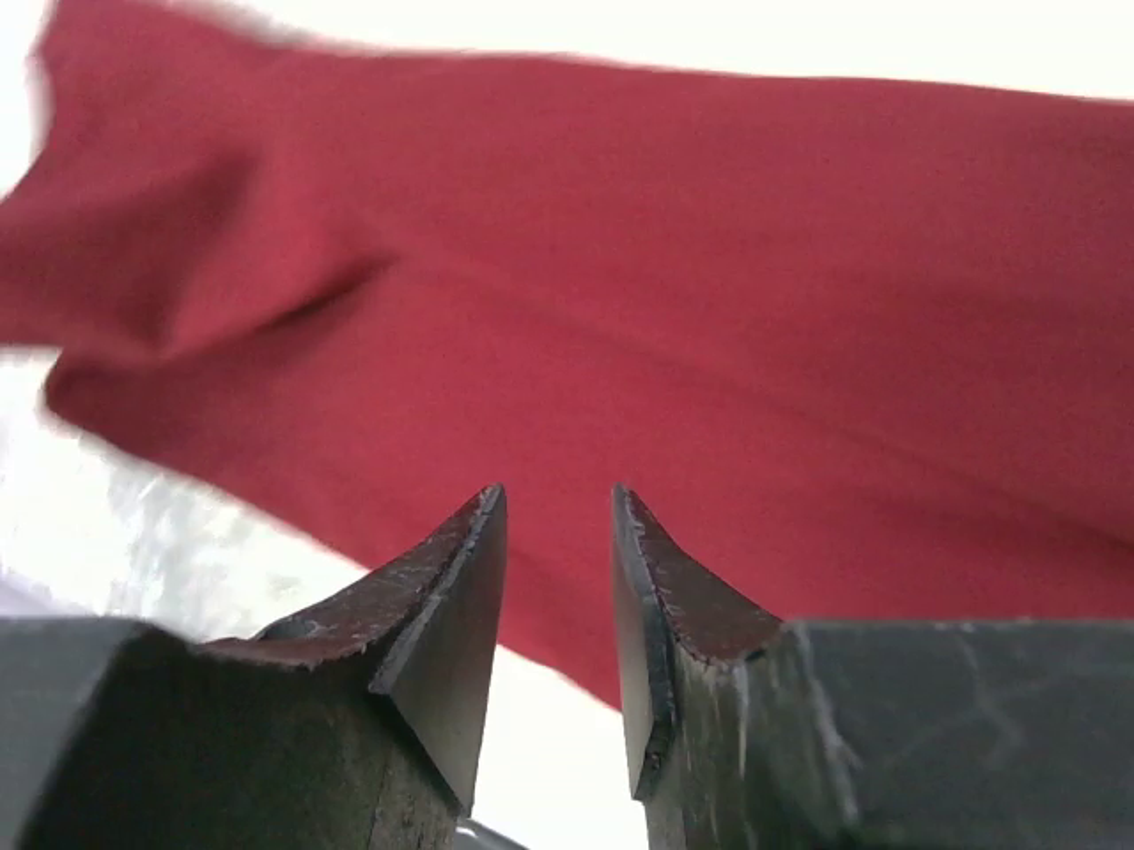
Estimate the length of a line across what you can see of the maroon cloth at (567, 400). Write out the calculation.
Physical size ~ 22.0 cm
Edges: (541, 659), (602, 66)
Size in pixels = sqrt((602 - 541)**2 + (659 - 66)**2) = 596 px
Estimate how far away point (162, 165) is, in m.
0.324
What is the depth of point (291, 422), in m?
0.338
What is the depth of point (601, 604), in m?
0.259
